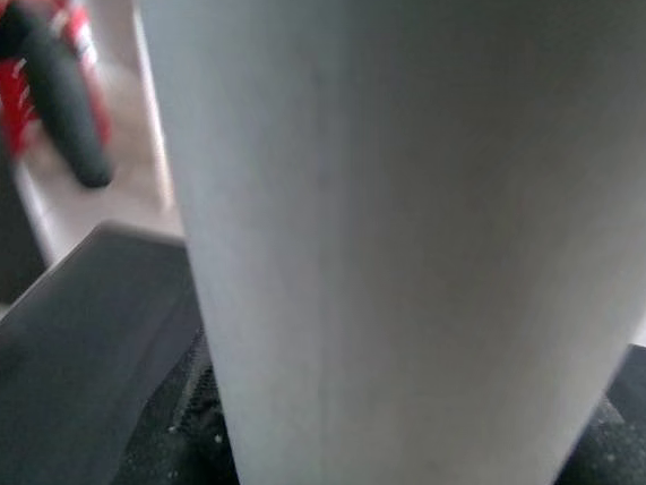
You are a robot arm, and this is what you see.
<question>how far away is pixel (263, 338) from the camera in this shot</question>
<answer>0.053 metres</answer>
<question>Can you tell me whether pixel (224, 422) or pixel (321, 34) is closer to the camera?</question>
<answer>Pixel (321, 34)</answer>
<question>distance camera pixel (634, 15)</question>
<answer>0.035 metres</answer>
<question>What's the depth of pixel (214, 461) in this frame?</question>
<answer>0.061 metres</answer>
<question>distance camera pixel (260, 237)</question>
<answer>0.047 metres</answer>
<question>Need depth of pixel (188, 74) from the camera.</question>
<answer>0.044 metres</answer>
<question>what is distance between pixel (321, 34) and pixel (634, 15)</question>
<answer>0.024 metres</answer>
